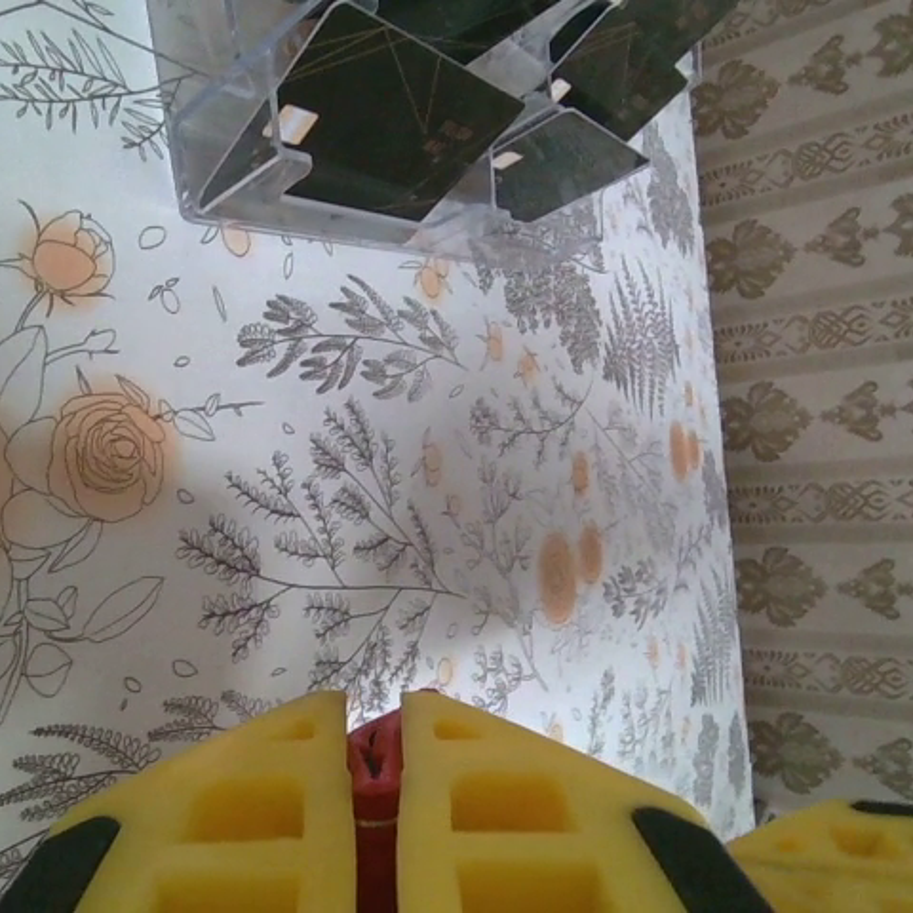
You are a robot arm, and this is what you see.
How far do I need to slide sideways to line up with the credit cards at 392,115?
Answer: 5 mm to the right or so.
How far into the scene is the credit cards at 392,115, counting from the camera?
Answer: Roughly 174 mm from the viewpoint.
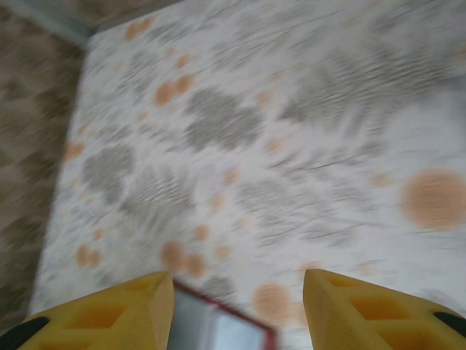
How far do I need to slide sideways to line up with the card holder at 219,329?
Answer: 17 mm to the left or so.
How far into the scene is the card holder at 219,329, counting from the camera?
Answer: Roughly 308 mm from the viewpoint.
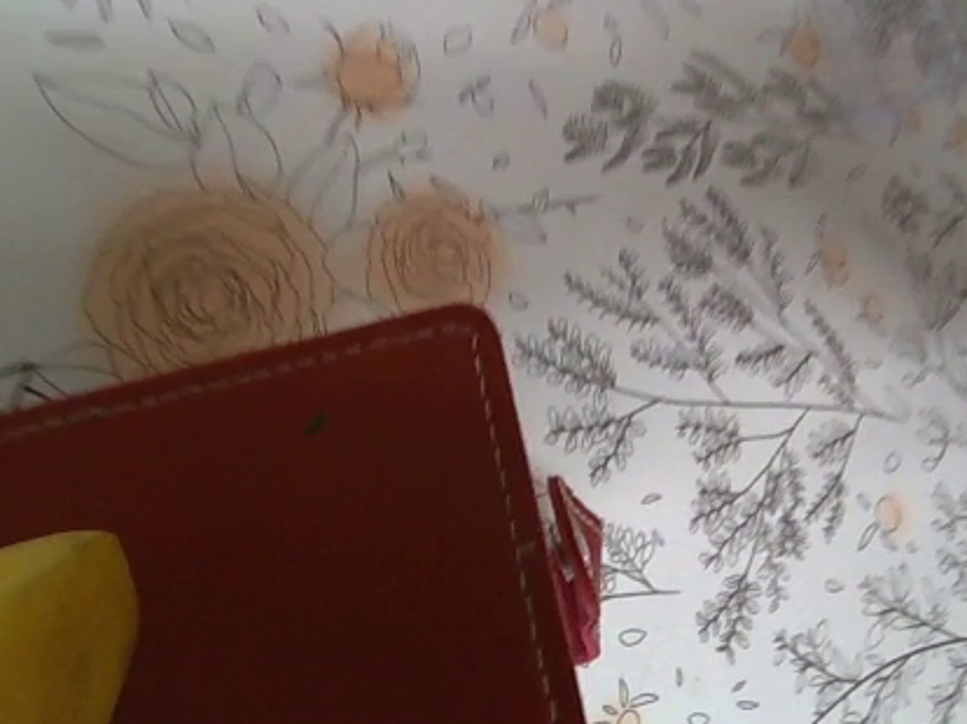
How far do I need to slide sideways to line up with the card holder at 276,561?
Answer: 38 mm to the left or so.
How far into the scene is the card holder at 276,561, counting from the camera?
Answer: Roughly 115 mm from the viewpoint.
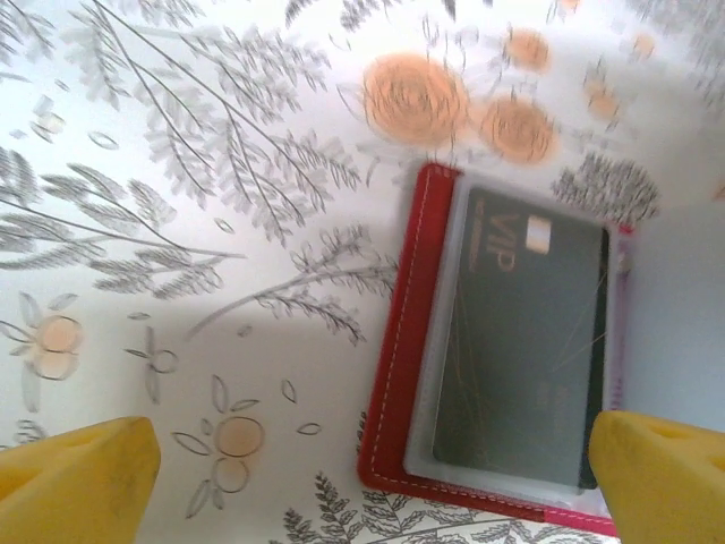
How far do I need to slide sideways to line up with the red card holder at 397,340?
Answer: 7 mm to the right or so.
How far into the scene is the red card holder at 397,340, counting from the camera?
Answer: Roughly 134 mm from the viewpoint.
